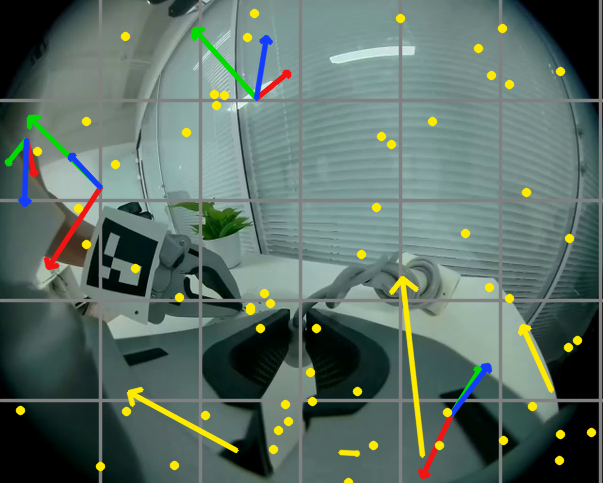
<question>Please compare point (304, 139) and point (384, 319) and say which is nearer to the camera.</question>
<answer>Looks like point (384, 319).</answer>
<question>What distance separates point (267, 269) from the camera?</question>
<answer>It's about 37.2 centimeters away.</answer>
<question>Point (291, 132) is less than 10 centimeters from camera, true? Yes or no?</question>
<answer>no</answer>
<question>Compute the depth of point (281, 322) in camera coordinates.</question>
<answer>Approximately 9.4 centimeters.</answer>
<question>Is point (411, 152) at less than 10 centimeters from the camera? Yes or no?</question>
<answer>no</answer>
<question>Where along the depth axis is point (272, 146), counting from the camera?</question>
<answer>38.0 centimeters or so.</answer>
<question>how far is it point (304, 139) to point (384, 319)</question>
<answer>I get 43.1 centimeters.</answer>
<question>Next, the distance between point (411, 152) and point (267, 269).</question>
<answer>roughly 44.3 centimeters</answer>
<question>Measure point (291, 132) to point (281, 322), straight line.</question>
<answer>It comes to 43.0 centimeters.</answer>
